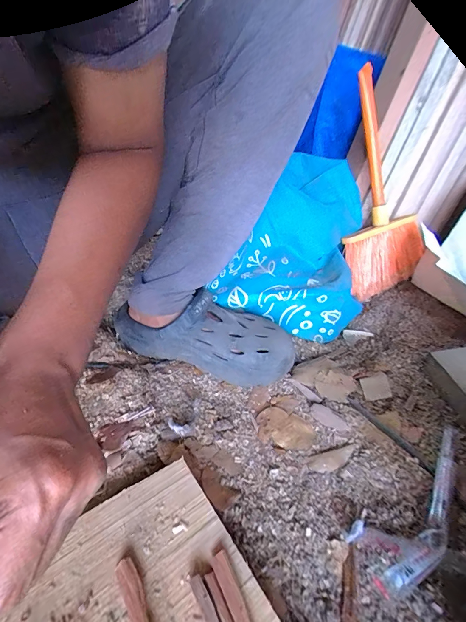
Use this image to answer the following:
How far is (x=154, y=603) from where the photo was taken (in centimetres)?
22.1

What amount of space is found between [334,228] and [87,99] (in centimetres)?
48.1

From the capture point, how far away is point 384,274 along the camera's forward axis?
628 mm

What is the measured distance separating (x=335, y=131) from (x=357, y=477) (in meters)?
0.68

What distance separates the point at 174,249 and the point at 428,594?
43.1cm

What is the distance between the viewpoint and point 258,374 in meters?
0.41

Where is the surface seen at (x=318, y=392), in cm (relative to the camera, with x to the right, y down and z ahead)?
(11.6, 10.9, 41.8)

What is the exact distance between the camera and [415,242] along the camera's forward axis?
0.64m

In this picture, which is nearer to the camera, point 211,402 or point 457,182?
point 211,402

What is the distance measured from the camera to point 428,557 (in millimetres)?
263

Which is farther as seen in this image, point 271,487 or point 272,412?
point 272,412

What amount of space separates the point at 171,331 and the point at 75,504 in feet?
0.91

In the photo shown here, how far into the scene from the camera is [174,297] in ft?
1.43

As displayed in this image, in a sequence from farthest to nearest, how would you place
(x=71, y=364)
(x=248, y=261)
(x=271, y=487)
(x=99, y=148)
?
(x=248, y=261), (x=271, y=487), (x=99, y=148), (x=71, y=364)

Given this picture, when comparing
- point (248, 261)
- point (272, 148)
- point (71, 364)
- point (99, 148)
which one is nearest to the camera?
point (71, 364)

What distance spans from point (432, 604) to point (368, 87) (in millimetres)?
700

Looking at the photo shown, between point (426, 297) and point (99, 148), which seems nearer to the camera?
point (99, 148)

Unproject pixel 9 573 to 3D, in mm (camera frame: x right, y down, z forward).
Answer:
(-93, 110, 130)

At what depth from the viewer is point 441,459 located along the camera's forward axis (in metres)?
0.34

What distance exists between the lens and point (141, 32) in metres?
0.21

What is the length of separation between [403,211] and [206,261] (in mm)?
513

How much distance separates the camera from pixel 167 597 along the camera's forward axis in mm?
225

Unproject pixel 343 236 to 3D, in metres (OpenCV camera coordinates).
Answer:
(0.215, -0.147, 0.608)
